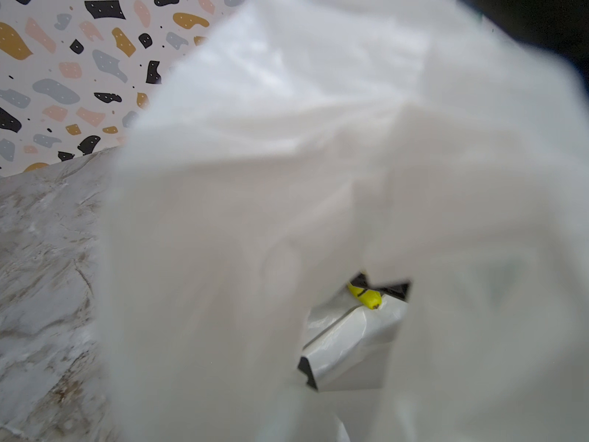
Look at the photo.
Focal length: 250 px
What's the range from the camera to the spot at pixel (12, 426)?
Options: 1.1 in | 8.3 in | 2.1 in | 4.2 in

8.3 in

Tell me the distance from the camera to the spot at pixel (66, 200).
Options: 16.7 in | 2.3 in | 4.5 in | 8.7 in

16.7 in

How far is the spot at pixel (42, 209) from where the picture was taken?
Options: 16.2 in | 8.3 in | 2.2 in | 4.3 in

16.2 in

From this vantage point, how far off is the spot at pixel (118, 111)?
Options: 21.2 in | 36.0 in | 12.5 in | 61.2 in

21.2 in

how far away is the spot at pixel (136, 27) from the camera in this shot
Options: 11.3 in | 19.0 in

19.0 in

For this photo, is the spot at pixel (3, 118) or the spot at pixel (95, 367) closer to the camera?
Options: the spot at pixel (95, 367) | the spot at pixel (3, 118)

the spot at pixel (95, 367)

